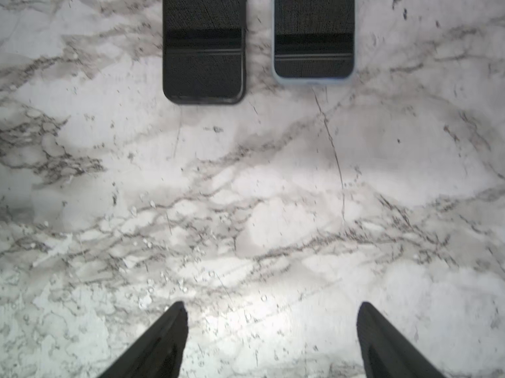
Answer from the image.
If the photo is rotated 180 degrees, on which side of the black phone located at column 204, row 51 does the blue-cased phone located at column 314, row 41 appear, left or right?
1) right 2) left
2)
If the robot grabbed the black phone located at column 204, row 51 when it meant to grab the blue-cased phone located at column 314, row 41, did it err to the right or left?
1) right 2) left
2)
